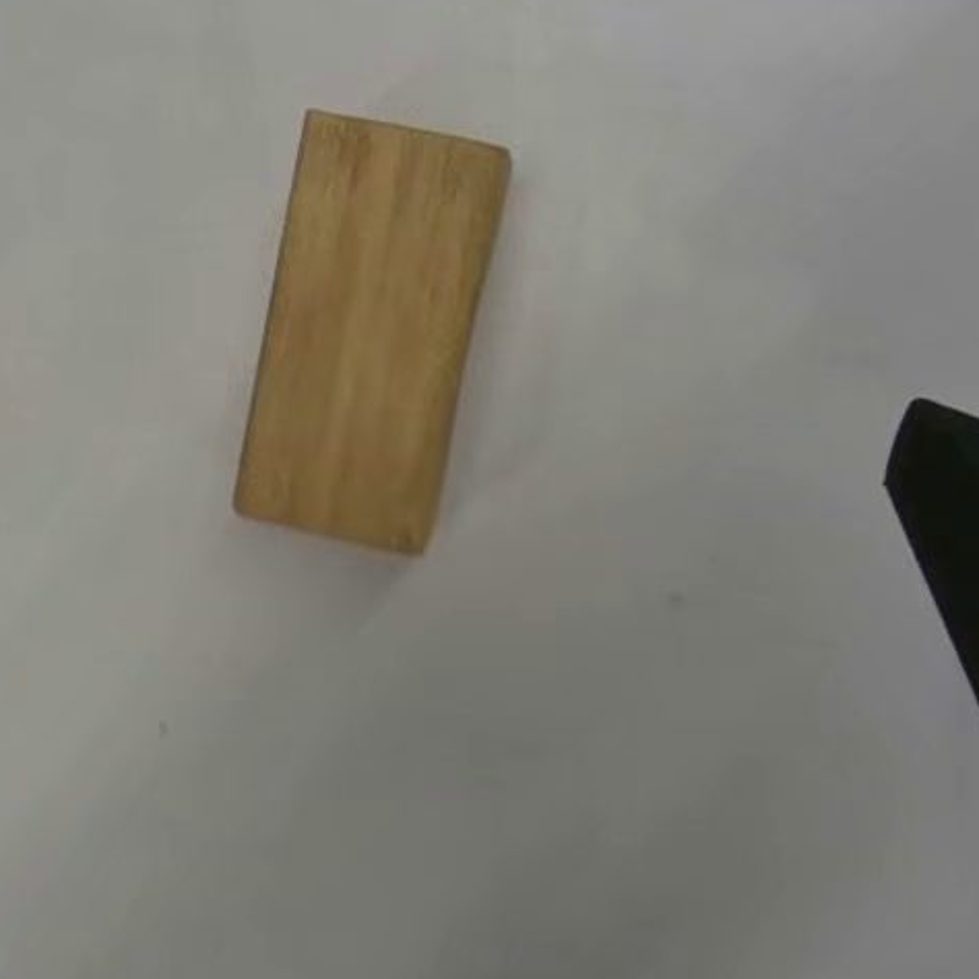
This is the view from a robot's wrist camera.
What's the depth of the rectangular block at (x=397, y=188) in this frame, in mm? 189mm
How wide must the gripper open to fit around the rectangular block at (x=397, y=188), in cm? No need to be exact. 3cm
